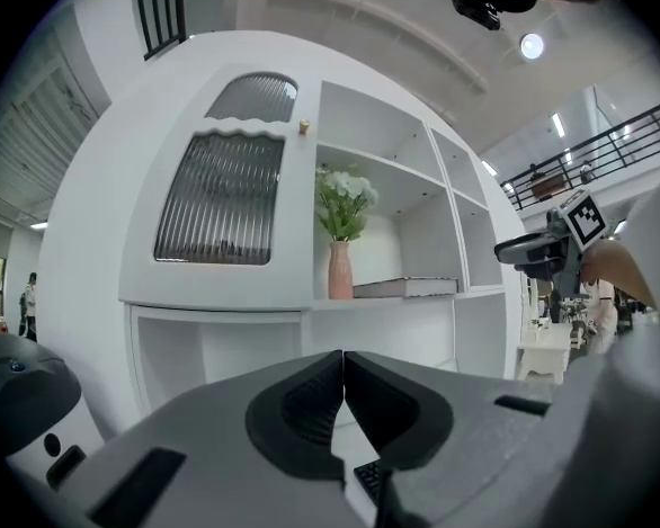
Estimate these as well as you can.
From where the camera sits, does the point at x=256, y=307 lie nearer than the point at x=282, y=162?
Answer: yes
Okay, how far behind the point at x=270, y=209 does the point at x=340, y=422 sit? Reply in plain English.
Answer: Roughly 16.9 cm.
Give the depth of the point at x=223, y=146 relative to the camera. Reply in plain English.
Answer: The depth is 24.0 cm.
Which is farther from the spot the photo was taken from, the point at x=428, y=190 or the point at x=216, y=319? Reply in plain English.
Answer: The point at x=428, y=190 sits farther back.
